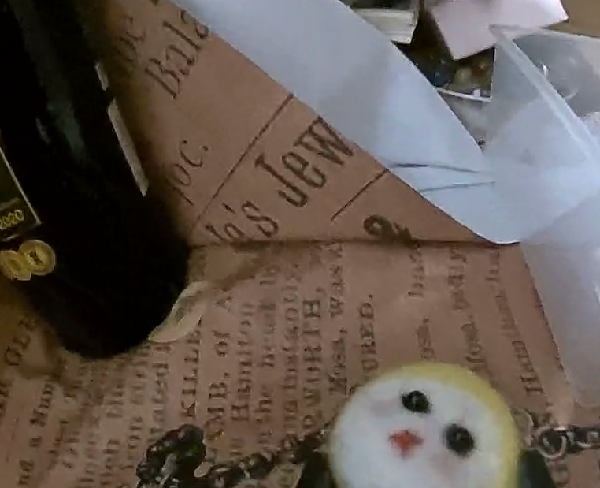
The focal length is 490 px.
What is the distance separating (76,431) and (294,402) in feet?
0.277

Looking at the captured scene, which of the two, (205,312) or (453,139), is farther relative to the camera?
(453,139)

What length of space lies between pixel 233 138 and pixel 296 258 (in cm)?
5.3

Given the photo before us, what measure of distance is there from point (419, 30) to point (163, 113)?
146 mm

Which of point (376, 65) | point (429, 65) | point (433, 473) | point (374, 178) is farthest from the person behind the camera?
point (429, 65)

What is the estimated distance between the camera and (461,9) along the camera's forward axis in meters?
0.230

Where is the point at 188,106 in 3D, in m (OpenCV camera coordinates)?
(-0.043, -0.051, 0.172)

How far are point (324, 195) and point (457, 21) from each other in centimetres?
13.9

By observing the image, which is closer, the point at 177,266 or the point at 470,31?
the point at 177,266

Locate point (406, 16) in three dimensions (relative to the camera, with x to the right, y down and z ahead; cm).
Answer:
(4.3, -11.0, 21.1)

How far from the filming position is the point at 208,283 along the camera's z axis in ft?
0.648

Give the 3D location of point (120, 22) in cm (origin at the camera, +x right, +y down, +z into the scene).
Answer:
(-6.9, -8.1, 15.5)

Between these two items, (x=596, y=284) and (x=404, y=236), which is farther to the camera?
(x=404, y=236)

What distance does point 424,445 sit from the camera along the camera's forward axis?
0.311 ft

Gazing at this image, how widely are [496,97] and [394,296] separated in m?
0.103

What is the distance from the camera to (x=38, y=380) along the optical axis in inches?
7.31

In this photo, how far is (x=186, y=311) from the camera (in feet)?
0.608

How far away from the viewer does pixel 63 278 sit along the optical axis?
164 mm

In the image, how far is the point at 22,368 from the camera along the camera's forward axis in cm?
18.9

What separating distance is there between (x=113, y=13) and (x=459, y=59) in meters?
0.177

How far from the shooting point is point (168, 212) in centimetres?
20.5

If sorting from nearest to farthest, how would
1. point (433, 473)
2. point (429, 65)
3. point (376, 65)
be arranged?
point (433, 473)
point (376, 65)
point (429, 65)

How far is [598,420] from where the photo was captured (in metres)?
0.121
